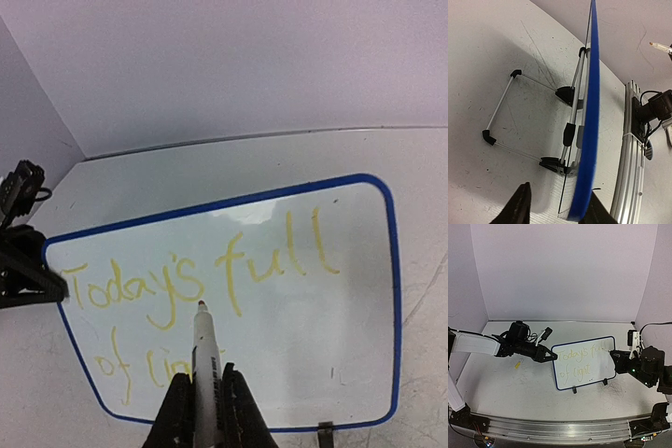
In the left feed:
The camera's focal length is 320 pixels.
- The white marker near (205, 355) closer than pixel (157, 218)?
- yes
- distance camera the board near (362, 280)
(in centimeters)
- approximately 20.6 centimeters
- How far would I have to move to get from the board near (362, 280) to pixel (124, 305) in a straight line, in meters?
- approximately 0.188 meters
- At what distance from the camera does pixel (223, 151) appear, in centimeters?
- approximately 64.1 centimeters
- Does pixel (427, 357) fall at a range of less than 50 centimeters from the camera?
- yes
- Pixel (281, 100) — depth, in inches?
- approximately 24.5 inches
